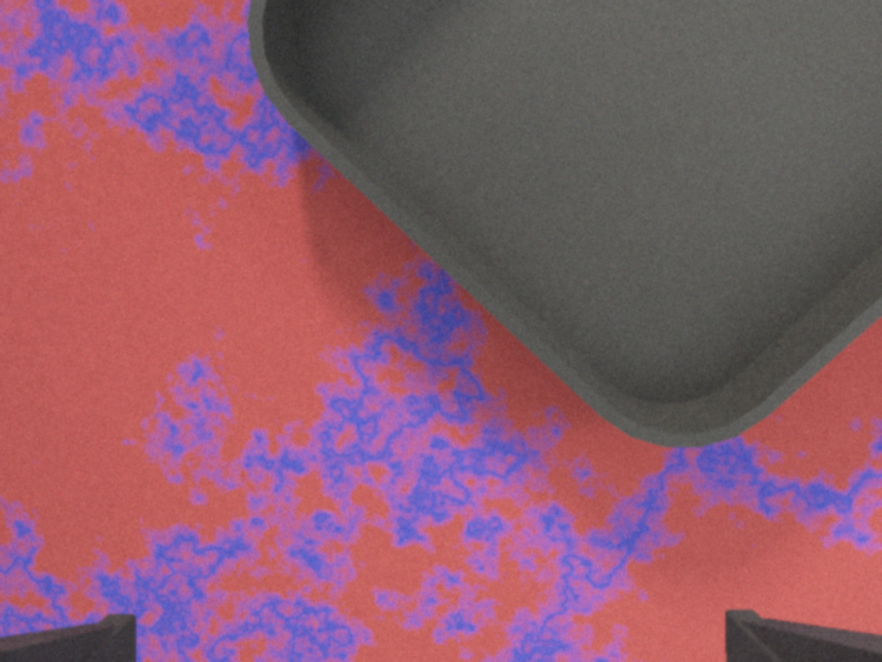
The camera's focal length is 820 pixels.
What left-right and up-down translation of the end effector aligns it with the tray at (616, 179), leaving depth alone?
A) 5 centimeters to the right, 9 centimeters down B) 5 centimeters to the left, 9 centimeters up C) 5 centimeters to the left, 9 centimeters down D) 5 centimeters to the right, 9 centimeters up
D)

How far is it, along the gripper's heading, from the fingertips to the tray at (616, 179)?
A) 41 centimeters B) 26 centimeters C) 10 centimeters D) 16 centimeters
C)

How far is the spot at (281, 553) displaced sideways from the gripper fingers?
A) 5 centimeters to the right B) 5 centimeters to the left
B)

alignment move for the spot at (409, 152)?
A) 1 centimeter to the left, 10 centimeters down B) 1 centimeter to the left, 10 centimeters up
B)

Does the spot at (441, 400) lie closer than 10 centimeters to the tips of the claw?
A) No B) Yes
A)

